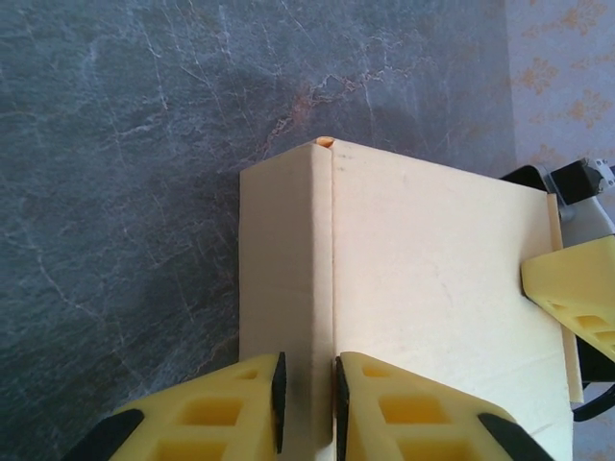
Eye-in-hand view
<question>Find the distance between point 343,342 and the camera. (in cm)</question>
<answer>About 9.1 centimeters</answer>
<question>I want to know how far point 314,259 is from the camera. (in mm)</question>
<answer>About 88 millimeters</answer>
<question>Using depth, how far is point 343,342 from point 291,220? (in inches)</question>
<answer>About 1.3 inches</answer>
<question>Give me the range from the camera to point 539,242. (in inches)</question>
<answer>About 6.5 inches</answer>
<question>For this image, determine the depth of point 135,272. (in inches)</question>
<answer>About 3.7 inches</answer>
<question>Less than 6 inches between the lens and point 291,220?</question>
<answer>Yes</answer>
